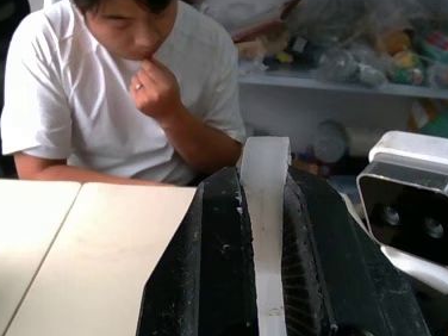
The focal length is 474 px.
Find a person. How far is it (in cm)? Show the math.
Position in the image: (124, 74)
Endpoints: (16, 32), (231, 40)
Size in pixels = sqrt((231 - 16)^2 + (40 - 32)^2) = 215 px
True size ≈ 41.4 cm
Distance = focal length * true size / size in pixels = 474 * 41.4 / 215 = 91.3 cm
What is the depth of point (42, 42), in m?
0.83
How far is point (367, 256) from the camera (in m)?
0.07
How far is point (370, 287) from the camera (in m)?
0.06
